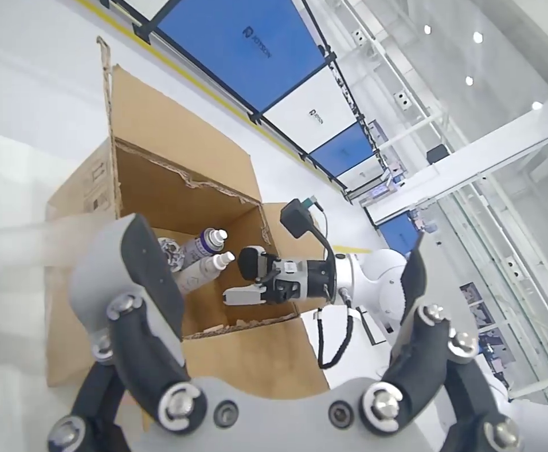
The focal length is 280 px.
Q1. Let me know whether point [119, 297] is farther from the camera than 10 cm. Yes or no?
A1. No

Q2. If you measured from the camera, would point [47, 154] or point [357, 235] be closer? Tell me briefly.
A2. Point [47, 154], it seems.

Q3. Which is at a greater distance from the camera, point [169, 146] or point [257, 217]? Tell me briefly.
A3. Point [257, 217] sits farther back.

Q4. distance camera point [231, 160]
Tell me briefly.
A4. Close to 51.1 cm.

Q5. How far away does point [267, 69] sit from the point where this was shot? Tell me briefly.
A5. 264.3 cm, roughly.

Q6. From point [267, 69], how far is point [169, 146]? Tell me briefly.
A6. About 268.4 cm apart.

